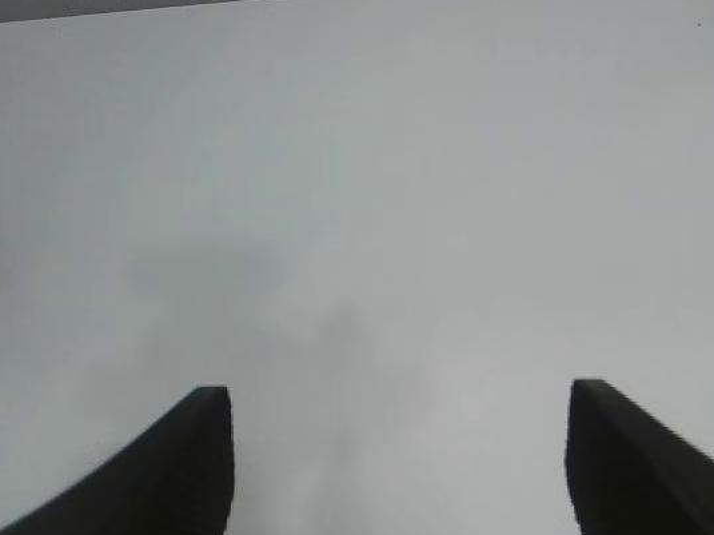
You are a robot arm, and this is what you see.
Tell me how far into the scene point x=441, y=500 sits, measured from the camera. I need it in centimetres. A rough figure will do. approximately 36 cm
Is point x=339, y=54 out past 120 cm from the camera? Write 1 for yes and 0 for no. 0
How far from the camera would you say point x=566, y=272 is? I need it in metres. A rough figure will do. approximately 0.43 m
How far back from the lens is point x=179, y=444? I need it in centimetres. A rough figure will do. approximately 9 cm
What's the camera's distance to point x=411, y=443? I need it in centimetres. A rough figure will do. approximately 38 cm
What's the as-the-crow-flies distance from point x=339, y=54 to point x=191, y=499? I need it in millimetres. approximately 514 mm
